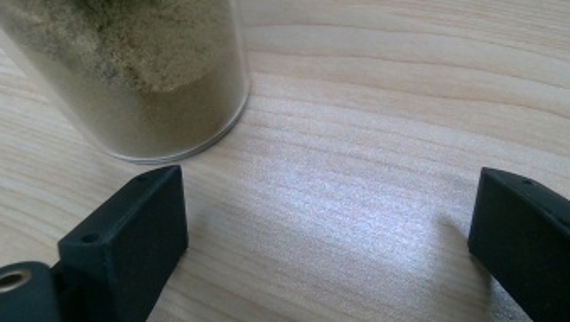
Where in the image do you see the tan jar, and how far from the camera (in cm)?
(120, 53), 10.9 cm

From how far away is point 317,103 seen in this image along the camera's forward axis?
0.568 ft

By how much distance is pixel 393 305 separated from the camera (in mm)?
126

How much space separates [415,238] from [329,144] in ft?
0.174

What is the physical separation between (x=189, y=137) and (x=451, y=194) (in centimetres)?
11.0

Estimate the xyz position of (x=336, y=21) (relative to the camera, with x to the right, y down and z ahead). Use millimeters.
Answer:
(29, -78, 202)

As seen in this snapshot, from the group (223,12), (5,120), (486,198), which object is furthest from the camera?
(5,120)

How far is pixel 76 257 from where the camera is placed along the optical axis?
0.215 feet

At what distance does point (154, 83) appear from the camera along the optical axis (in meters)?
0.121

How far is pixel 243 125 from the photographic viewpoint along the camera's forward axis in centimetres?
16.7

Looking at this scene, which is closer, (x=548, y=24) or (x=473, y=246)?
(x=473, y=246)

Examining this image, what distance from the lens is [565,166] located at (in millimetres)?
153

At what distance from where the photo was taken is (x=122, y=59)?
11.1 centimetres

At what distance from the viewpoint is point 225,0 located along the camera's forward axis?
124 millimetres

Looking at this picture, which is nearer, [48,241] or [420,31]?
[48,241]

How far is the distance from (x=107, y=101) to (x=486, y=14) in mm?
202

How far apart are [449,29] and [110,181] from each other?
18.7 centimetres

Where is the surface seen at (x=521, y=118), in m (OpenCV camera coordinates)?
(0.110, -0.020, 0.166)
